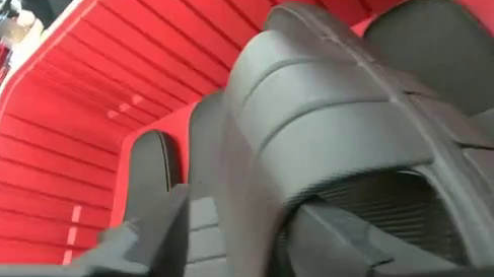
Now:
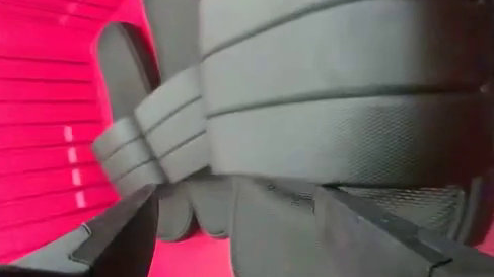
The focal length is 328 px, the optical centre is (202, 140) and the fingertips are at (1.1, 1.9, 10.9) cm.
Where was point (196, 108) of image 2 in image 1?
[213, 233]
